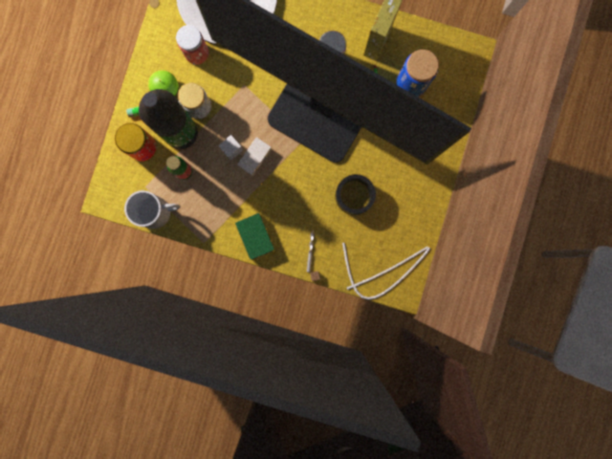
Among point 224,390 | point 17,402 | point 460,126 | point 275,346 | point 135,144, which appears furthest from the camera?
point 17,402

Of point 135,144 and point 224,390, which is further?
point 135,144

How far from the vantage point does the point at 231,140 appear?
4.866 feet

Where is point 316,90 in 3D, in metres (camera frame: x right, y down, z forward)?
(0.022, -0.300, 1.313)

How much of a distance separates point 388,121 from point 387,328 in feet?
4.48

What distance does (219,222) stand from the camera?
1523mm

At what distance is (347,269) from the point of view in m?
1.52

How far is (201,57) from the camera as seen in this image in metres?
1.50

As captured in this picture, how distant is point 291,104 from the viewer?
153.0 centimetres

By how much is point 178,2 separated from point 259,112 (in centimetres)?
34.3

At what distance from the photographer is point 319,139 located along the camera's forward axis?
1.53 metres

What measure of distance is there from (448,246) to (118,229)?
1.52 metres

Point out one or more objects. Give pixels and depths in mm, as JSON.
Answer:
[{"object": "box", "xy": [382, 29], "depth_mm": 1377}, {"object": "bottle", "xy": [167, 119], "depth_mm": 1284}, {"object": "block", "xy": [254, 156], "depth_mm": 1504}]

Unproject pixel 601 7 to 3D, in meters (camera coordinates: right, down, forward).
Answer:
(1.225, -0.920, 2.520)

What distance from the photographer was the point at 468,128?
3.399ft

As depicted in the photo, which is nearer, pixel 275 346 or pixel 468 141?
pixel 468 141

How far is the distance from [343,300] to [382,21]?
131.2 cm

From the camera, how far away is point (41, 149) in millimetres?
2474
